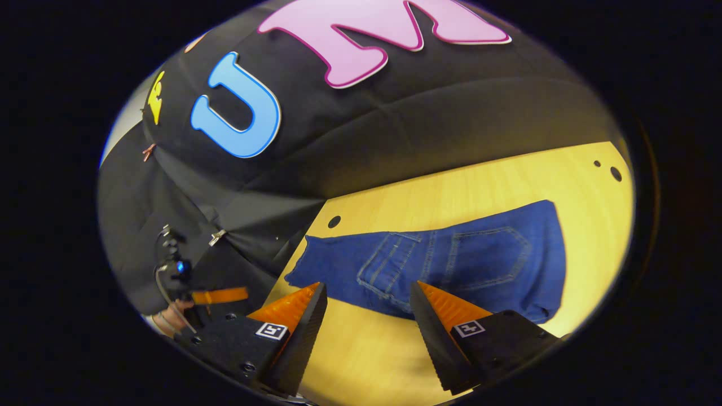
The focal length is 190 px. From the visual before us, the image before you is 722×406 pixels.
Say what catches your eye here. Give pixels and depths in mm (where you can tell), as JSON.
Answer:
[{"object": "desk", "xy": [395, 361]}, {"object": "wall", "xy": [395, 129], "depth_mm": 329}, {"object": "jeans", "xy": [452, 260], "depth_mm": 239}]

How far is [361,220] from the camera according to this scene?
49.7cm

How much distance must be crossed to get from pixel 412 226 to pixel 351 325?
26.3 cm

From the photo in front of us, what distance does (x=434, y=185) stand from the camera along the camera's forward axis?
1.341 ft

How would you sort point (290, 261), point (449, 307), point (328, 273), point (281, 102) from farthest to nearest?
1. point (290, 261)
2. point (328, 273)
3. point (281, 102)
4. point (449, 307)

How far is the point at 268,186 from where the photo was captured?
22.77 inches

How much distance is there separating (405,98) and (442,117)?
79mm

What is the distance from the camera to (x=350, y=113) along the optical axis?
0.308 meters

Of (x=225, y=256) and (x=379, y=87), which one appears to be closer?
(x=379, y=87)

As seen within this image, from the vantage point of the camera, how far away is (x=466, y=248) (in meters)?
0.235

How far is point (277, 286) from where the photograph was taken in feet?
1.730

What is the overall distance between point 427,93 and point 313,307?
14.15 inches

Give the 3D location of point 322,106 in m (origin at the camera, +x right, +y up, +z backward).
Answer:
(-0.079, 0.225, -0.298)

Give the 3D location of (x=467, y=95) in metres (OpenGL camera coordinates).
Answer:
(0.183, 0.222, -0.214)

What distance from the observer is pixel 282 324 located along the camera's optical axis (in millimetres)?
74

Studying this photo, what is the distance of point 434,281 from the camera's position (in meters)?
0.234

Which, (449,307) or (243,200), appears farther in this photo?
(243,200)

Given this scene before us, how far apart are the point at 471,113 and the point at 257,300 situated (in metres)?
1.053
